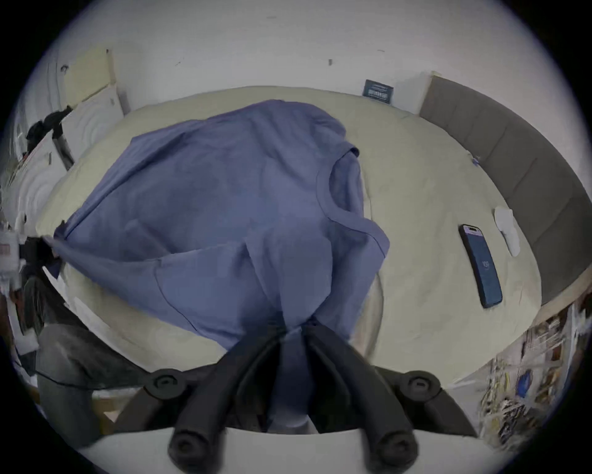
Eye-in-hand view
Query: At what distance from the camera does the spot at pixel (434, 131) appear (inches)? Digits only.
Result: 18.5
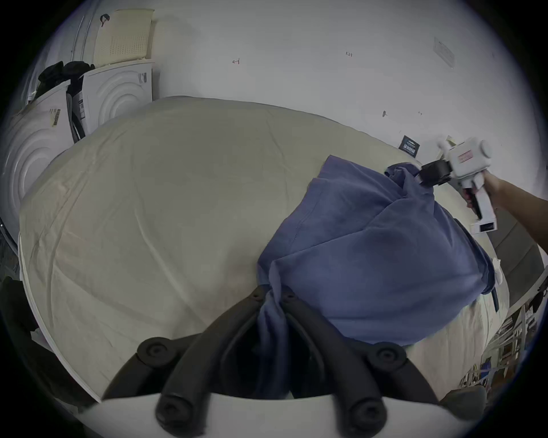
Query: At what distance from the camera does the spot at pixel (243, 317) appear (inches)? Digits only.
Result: 2.9
